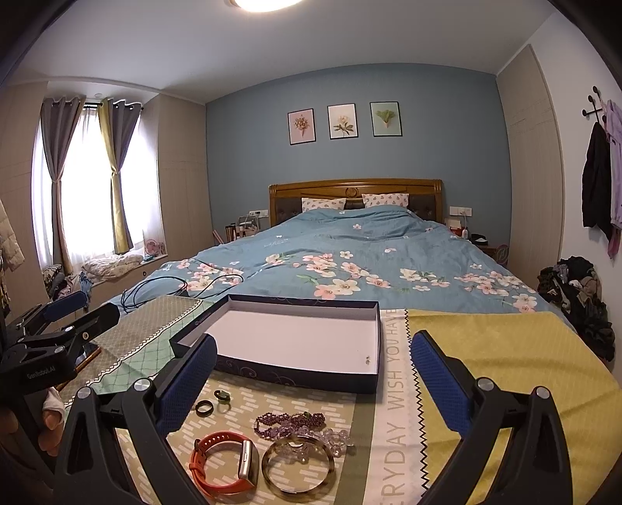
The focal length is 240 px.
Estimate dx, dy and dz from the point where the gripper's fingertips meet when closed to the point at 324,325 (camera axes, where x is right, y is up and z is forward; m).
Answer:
(0.020, -0.059, 0.268)

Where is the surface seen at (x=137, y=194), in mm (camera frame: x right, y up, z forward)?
(-2004, 851, 2094)

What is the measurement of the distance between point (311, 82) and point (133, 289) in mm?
2607

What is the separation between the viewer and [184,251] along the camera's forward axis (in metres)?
2.527

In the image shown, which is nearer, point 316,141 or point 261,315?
point 261,315

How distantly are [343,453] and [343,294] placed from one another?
19.82 inches

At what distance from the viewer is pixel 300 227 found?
74.60 inches

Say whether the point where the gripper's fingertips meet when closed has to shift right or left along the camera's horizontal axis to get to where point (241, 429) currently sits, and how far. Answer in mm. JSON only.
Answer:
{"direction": "left", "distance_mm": 75}

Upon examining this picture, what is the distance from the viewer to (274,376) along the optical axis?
0.867 ft

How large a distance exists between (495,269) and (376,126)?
1.912 metres

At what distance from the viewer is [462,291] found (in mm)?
657

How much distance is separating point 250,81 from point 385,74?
5.059 ft

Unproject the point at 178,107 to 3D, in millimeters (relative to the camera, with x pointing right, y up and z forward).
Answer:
(-1609, 1938, 2040)

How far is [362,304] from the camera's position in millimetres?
409

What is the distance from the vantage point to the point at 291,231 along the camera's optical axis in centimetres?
180.7

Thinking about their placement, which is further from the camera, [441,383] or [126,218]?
[126,218]

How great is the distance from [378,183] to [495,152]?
139.0 centimetres

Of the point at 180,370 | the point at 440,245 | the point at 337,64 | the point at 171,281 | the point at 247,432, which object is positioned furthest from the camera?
the point at 337,64

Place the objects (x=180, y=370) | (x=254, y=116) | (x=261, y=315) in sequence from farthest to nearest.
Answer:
(x=254, y=116)
(x=261, y=315)
(x=180, y=370)

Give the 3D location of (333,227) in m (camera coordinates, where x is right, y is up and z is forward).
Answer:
(0.150, 0.293, 1.661)

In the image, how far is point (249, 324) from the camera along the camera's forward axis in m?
0.412

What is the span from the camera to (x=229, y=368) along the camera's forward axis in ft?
0.922

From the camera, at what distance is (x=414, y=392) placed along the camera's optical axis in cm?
23.1

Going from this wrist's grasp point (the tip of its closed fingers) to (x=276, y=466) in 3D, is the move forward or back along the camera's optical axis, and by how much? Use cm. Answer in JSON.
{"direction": "forward", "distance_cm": 2.8}

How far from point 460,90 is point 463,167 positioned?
0.899 metres

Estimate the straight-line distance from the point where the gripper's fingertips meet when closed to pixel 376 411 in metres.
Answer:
0.159

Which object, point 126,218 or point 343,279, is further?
point 126,218
